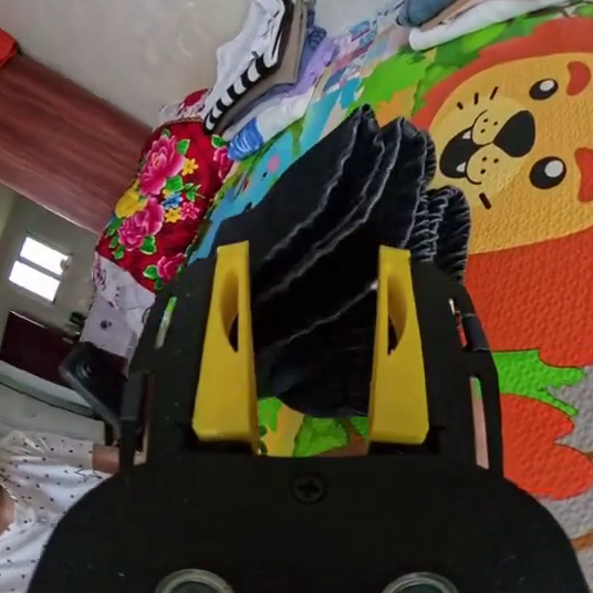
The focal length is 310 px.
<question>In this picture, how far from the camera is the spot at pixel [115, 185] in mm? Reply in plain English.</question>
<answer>The spot at pixel [115, 185] lies at roughly 1466 millimetres from the camera.</answer>
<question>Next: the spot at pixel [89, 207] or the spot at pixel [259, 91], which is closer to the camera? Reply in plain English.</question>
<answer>Between the spot at pixel [259, 91] and the spot at pixel [89, 207], the nearer to the camera turns out to be the spot at pixel [259, 91].</answer>
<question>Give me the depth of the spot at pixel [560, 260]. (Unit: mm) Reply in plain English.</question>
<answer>Measured from the camera, the spot at pixel [560, 260] is 151 millimetres away.</answer>
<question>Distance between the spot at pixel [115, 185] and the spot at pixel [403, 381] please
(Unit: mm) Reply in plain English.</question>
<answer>Measured point to point, the spot at pixel [115, 185] and the spot at pixel [403, 381] are 1833 millimetres apart.</answer>
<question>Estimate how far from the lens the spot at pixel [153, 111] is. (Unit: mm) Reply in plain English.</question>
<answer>The distance between the lens and the spot at pixel [153, 111] is 1360 millimetres.</answer>
